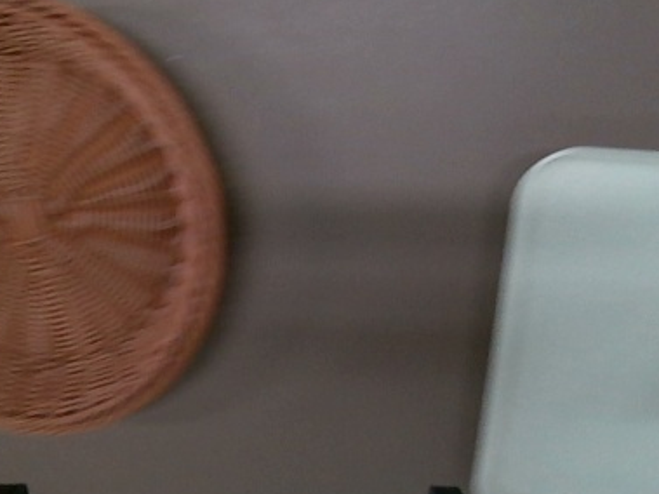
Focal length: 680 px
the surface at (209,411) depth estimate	498mm
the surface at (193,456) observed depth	508mm
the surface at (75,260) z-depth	472mm
